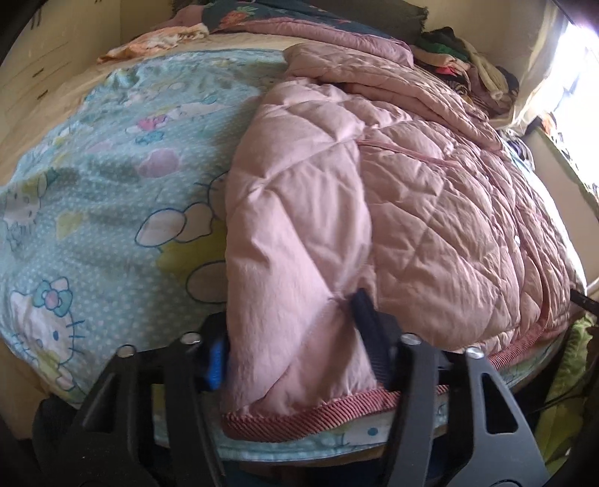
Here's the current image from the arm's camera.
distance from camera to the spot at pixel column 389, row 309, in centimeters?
10.8 centimeters
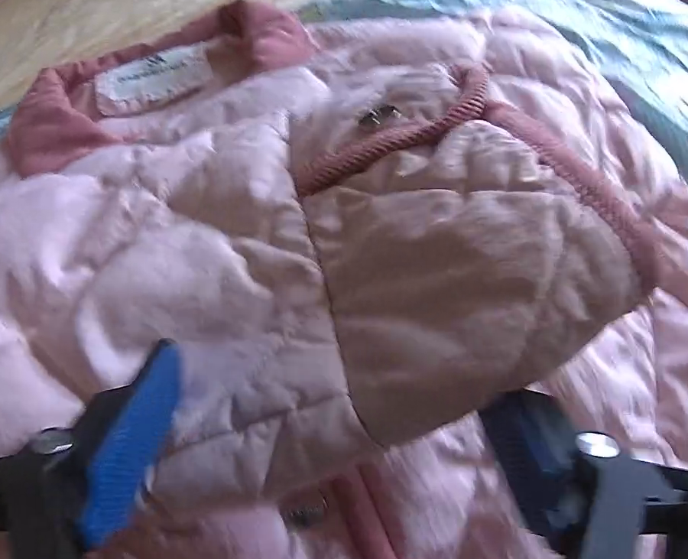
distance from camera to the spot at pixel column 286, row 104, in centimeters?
22.1 centimeters
